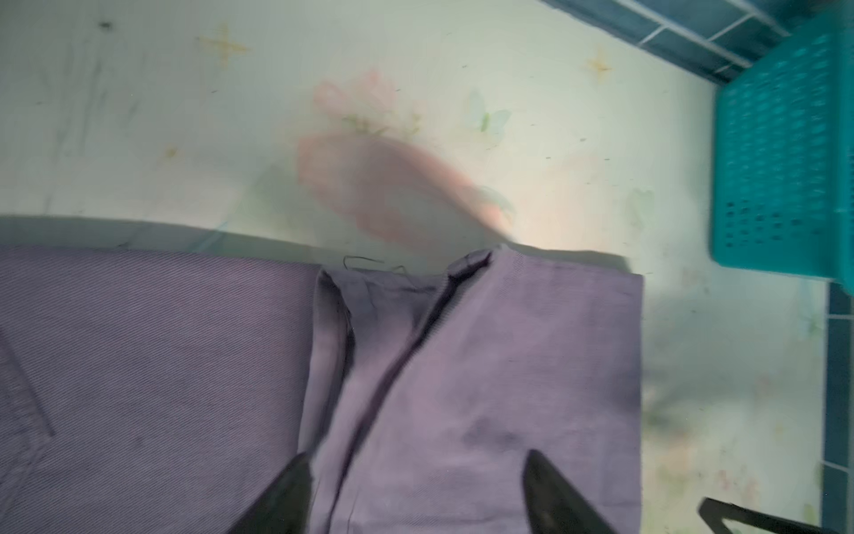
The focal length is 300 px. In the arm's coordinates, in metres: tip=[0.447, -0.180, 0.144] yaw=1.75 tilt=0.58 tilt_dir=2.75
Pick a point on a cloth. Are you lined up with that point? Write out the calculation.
Cloth: at (487, 364)
Where the gripper would land: (353, 365)
Error right in the picture ≈ 0.097 m
Error up in the picture ≈ -0.002 m
Picture right, in the arm's axes = (cos(yaw), sin(yaw)) = (cos(1.75), sin(1.75)) = (-0.178, 0.984)
Picture up, in the arm's axes = (-sin(yaw), cos(yaw)) = (-0.984, -0.178)
Move = error right × picture right + error up × picture up = 0.097 × (-0.178, 0.984) + (-0.002) × (-0.984, -0.178) = (-0.015, 0.096) m
Goal = tip + move = (0.447, -0.180) + (-0.015, 0.096) = (0.432, -0.084) m
Distance to move = √((-0.015)² + 0.096²) = 0.097 m
Lined up (within 0.02 m)? 0.097 ≥ 0.02, so no
